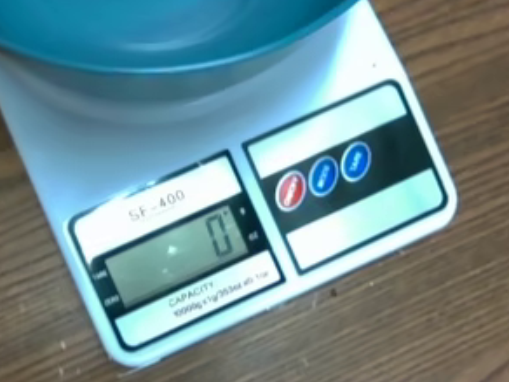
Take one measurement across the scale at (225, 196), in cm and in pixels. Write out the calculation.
Physical size ≈ 15.1 cm
Edges: (43, 210), (396, 56)
Size in the image = sqrt((396 - 43)^2 + (210 - 56)^2) = 385 px
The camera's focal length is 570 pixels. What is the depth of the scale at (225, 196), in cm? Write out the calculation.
Depth = focal length * physical size / size in the image = 570 * 15.1 / 385 = 22.4 cm
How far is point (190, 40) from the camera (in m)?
0.211
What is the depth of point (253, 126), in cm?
21.8
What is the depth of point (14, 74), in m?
0.210
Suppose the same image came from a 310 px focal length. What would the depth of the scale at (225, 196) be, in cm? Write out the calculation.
Depth = focal length * physical size / size in the image = 310 * 15.1 / 385 = 12.2 cm
